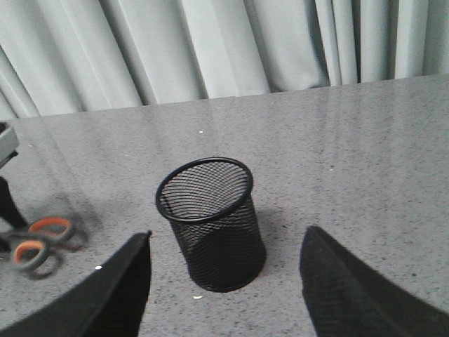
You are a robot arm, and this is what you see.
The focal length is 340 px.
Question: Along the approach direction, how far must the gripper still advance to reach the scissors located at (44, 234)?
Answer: Approximately 26.8 cm.

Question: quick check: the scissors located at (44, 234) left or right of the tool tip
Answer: Left.

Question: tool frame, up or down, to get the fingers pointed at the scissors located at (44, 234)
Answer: Down.

